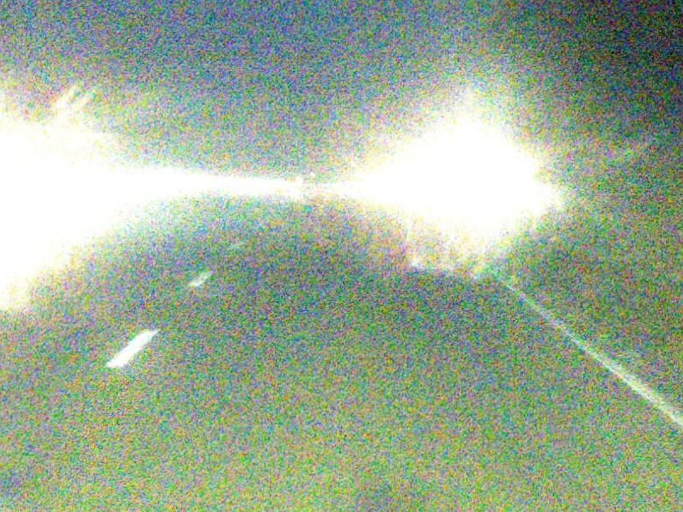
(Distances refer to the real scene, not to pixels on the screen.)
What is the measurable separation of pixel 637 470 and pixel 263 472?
1.84 metres

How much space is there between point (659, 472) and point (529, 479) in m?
0.88

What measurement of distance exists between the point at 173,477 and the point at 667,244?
76.7 feet

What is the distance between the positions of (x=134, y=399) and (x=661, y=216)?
931 inches

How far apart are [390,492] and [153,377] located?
6.40 metres

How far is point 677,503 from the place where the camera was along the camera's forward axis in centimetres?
1285

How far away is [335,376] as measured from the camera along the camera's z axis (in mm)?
19310

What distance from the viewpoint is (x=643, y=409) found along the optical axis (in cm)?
1711

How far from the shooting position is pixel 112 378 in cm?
1926

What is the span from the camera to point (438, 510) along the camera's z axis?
12.7m

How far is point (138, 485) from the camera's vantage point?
1329 centimetres

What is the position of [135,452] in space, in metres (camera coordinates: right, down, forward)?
(-1.02, 0.97, 14.60)

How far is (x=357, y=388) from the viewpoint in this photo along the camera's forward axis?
18.5 m

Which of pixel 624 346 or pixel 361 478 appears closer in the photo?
pixel 361 478

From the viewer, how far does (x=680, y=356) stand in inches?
820

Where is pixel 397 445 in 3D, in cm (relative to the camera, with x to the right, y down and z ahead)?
(29, 99, 1545)

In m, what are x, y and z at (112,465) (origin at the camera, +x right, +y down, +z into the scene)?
(-1.09, 0.99, 14.09)

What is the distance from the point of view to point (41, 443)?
49.2ft

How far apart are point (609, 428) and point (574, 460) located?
1.54 m
